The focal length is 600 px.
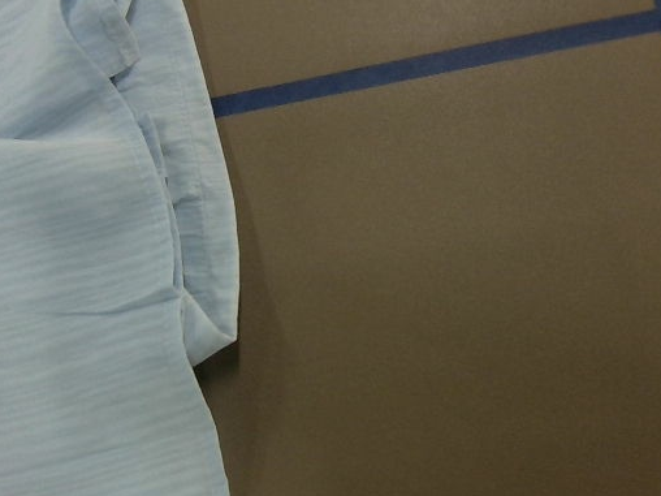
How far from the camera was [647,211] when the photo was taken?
0.781ft

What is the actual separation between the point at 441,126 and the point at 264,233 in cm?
8.7

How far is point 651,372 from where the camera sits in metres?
0.226

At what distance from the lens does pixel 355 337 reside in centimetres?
24.1

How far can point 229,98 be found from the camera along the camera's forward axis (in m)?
0.270

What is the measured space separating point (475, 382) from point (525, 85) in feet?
0.406

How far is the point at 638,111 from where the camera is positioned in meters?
0.246

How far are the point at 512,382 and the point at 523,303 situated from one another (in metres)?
0.030

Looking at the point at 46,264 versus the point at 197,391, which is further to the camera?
the point at 46,264

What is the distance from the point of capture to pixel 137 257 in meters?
0.251

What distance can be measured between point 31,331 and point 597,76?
0.260 m

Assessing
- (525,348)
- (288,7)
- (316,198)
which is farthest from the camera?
(288,7)

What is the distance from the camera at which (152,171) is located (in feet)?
0.862

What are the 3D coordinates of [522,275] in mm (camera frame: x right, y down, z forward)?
(75, 11, 239)

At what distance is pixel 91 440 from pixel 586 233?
8.42 inches

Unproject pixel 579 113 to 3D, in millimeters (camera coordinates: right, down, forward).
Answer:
(101, -55, 249)

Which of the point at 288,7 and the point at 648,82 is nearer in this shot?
the point at 648,82

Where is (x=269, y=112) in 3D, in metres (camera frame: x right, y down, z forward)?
(-0.027, -0.060, 0.266)

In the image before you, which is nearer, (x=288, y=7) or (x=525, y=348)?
(x=525, y=348)

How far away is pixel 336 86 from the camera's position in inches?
10.40

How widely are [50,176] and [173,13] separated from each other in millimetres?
95

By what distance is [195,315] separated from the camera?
0.240 m

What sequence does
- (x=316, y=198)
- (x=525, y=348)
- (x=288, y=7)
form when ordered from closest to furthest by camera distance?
1. (x=525, y=348)
2. (x=316, y=198)
3. (x=288, y=7)
